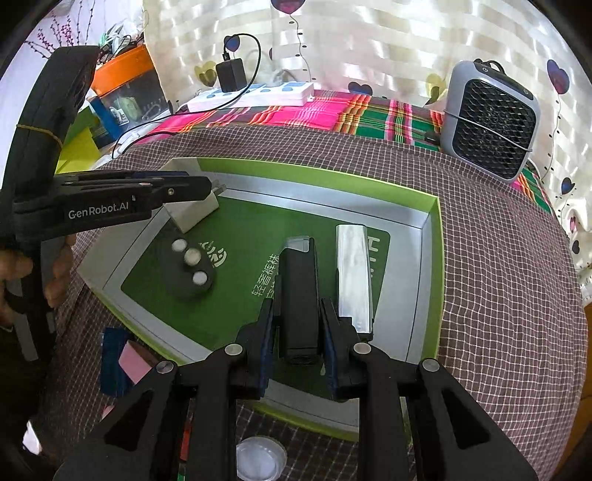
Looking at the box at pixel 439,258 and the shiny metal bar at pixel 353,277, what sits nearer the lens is the box.
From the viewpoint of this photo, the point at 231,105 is 0.35 meters away.
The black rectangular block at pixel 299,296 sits 0.11 meters from the camera.
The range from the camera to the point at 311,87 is 0.33 meters.
